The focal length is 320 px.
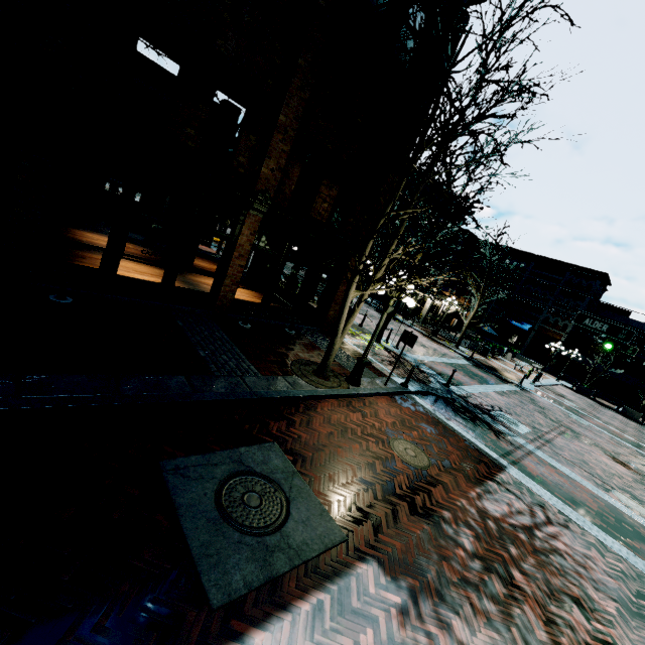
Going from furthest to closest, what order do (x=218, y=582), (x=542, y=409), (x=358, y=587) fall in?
(x=542, y=409) > (x=358, y=587) > (x=218, y=582)

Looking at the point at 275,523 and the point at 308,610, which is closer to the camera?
the point at 308,610

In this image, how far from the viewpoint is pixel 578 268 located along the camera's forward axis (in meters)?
37.5

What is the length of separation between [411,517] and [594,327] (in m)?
11.0

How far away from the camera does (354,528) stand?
15.8ft

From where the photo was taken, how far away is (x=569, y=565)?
6.02 metres

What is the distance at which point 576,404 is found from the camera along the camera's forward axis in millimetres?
24672

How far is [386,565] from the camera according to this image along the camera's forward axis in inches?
174

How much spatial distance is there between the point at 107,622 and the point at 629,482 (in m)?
16.6

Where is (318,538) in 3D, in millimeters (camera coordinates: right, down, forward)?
(-48, 2946, 4395)

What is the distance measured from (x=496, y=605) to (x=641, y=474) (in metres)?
14.7

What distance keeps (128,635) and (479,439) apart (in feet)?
32.3

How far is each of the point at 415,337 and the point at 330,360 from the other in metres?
3.00

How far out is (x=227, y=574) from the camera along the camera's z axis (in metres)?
3.50

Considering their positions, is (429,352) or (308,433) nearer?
(308,433)

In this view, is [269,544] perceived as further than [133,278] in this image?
No

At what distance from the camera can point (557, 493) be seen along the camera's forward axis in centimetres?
870

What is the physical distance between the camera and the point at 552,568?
5746mm

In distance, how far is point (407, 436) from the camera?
830cm

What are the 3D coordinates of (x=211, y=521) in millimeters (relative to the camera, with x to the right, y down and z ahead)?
(-1383, 2471, 4004)

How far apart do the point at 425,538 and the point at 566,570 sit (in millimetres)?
3020

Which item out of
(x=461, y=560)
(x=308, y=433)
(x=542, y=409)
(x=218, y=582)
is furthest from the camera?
(x=542, y=409)

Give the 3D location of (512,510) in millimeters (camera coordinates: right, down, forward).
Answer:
(4137, 4093, 7023)
